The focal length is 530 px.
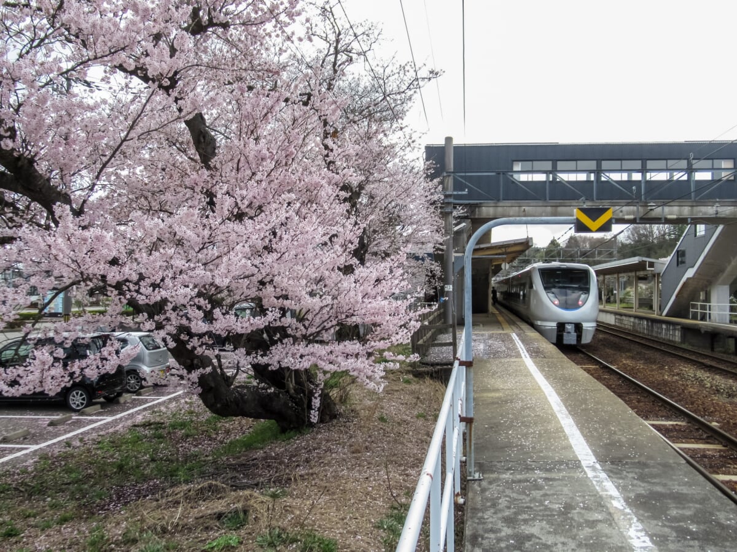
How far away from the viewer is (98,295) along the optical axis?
544 cm

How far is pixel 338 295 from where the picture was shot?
20.6ft

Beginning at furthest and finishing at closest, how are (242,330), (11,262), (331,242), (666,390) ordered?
(666,390) > (331,242) > (242,330) > (11,262)

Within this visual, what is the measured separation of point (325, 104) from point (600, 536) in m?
5.71

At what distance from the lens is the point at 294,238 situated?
218 inches

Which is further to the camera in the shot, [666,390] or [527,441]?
[666,390]

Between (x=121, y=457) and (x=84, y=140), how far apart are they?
448 cm

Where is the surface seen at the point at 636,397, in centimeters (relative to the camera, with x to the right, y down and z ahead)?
(548, 249, 1085)

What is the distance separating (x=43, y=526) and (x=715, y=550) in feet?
18.6

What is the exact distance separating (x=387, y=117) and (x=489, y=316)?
756 inches

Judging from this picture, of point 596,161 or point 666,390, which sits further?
point 596,161

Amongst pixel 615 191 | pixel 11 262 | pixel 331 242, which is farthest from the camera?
pixel 615 191

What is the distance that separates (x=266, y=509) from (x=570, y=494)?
2.73 meters

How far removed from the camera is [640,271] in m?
28.0

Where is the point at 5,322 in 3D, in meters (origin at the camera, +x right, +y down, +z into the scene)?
(-3.06, 0.39, 4.48)

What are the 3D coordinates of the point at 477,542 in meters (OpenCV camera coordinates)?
(0.83, 2.02, 4.02)

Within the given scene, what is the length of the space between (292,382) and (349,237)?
2.29 meters

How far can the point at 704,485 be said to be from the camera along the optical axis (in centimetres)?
497

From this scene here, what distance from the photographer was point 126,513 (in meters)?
5.02

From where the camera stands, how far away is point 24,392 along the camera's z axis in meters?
4.77

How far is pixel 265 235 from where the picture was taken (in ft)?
18.1

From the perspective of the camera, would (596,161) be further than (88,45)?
Yes

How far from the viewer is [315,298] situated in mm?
5898
